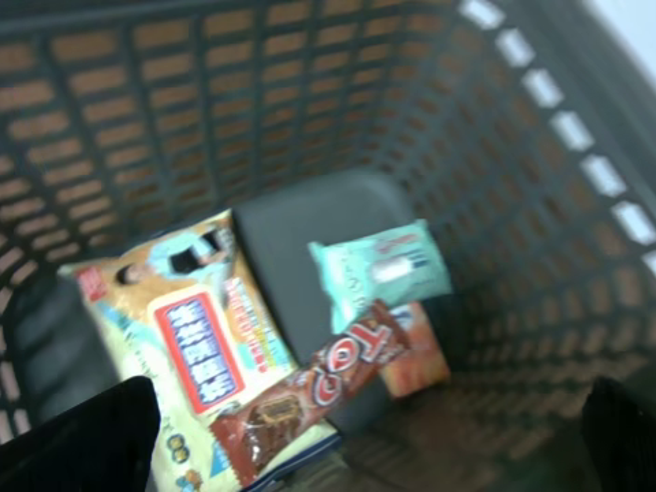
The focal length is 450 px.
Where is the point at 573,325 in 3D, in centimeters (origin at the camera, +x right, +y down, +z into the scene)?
(17.8, 5.8, 30.7)

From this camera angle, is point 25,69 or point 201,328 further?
point 201,328

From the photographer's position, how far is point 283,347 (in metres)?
0.378

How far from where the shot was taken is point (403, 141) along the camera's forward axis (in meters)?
0.422

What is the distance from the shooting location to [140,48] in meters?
0.243

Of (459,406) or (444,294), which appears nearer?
(459,406)

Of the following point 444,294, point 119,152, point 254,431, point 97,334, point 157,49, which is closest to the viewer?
point 157,49

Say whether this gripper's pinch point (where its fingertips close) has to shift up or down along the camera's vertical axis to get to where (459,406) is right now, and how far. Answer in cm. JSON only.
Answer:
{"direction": "down", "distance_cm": 8.1}

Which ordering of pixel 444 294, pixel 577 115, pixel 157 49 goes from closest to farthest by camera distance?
pixel 157 49
pixel 577 115
pixel 444 294

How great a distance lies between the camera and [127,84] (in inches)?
10.18

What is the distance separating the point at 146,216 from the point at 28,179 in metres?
0.098

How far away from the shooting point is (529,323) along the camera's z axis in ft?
1.155

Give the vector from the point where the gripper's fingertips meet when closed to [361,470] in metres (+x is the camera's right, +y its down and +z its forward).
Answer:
(0.014, 0.108, 0.182)

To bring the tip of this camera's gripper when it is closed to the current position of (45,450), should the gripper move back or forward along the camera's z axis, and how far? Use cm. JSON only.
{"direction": "back", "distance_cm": 2.3}

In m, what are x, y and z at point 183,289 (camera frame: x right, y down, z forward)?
(-0.111, 0.034, 0.357)

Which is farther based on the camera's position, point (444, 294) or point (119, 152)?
point (444, 294)

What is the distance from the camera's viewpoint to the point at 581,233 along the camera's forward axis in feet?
0.954

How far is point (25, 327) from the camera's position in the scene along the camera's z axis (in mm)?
360

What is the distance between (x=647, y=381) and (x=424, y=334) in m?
0.197

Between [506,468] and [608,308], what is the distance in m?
0.147

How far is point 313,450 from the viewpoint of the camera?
353 mm

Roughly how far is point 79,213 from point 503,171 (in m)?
0.320

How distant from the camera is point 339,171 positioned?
0.458 metres

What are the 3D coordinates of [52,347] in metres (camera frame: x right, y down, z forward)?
(-0.212, 0.079, 0.360)

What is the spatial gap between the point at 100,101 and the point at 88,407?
226mm

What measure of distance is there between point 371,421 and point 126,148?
0.280 meters

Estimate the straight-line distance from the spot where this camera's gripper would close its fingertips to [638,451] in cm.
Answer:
5.2
